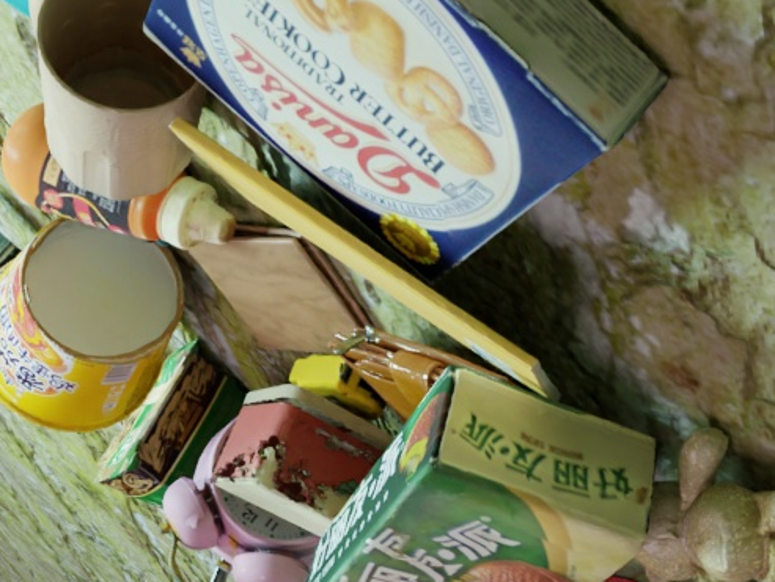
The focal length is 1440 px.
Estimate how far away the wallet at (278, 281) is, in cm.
87.0
